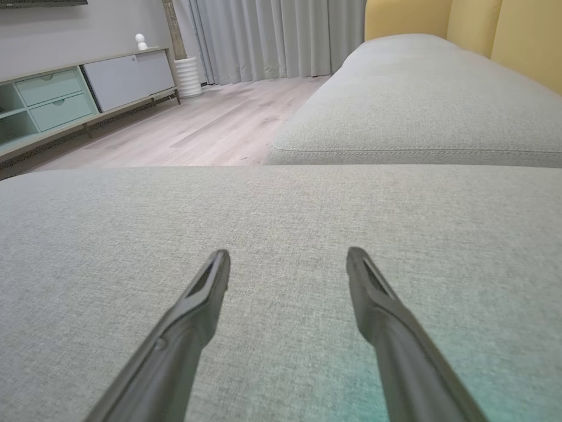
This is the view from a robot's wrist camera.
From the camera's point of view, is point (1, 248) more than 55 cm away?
nope
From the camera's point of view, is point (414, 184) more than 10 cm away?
yep
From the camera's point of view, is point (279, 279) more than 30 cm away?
nope
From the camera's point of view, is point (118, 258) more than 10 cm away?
yep
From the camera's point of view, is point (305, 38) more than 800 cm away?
nope
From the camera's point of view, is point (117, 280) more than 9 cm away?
yep
